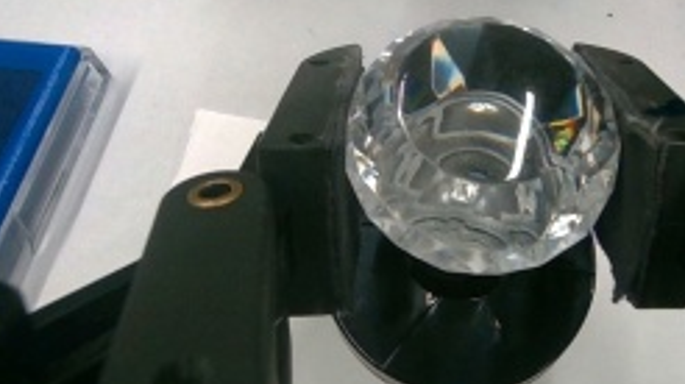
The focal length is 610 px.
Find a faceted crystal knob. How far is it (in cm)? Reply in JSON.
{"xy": [449, 201], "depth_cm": 9.0}
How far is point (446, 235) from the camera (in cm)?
8.9
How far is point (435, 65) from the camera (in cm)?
10.5
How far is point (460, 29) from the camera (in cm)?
10.6
